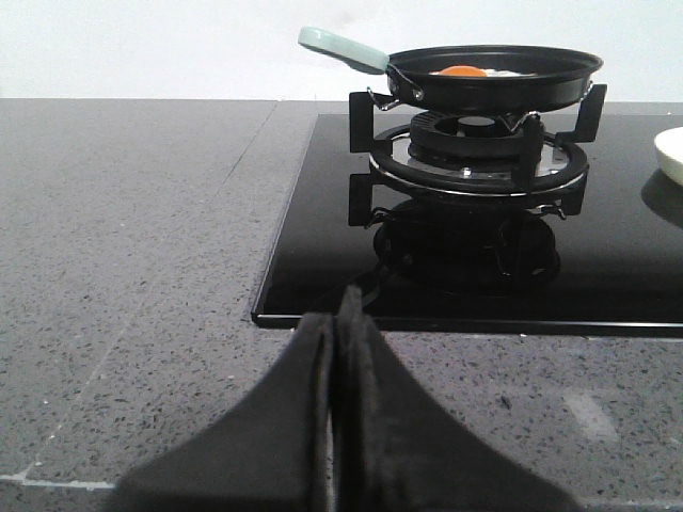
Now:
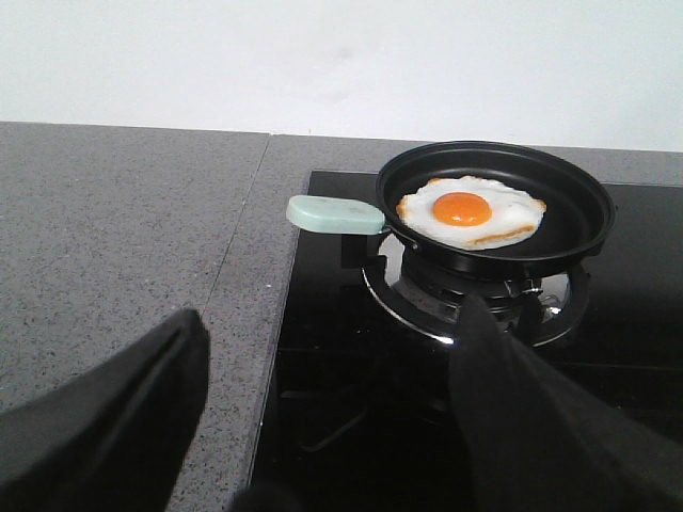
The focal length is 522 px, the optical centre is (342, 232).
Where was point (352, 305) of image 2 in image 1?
[362, 181]
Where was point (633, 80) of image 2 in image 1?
[615, 30]
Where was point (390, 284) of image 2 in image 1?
[397, 161]
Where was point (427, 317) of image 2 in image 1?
[438, 178]
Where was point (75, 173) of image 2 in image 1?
[95, 122]
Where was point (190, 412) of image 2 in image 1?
on the gripper
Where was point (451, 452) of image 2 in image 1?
[465, 251]
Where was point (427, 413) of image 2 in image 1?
[439, 232]
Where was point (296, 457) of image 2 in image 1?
[313, 256]
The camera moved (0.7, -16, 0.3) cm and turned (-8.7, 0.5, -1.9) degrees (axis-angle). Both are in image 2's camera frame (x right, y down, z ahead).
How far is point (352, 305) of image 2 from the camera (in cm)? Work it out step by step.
Match in image 1: (362, 181)
Lens distortion: small
With the camera's turn undone = (362, 181) rotated by (8.7, -0.5, 1.9) degrees = (361, 100)
Shift in y = 100 - 305 = -205 px
Pixels from centre = 100 - 232 = -132 px
Depth = (focal length · move down - pixels from centre · move ahead) / shift = (522 · (-16) - (-132) · 0.3) / (-205) = (-8352 - (-39.6)) / (-205) = -8312.4 / (-205) = 40.5 cm
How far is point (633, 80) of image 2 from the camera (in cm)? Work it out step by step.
Match in image 1: (615, 30)
Lens distortion: small
With the camera's turn undone = (615, 30) rotated by (8.7, -0.5, 1.9) degrees = (637, -56)
Shift in y = -56 - 80 = -136 px
Pixels from centre = -56 - 232 = -288 px
Depth = (focal length · move down - pixels from centre · move ahead) / shift = (522 · (-16) - (-288) · 0.3) / (-136) = (-8352 - (-86.4)) / (-136) = -8265.6 / (-136) = 60.8 cm
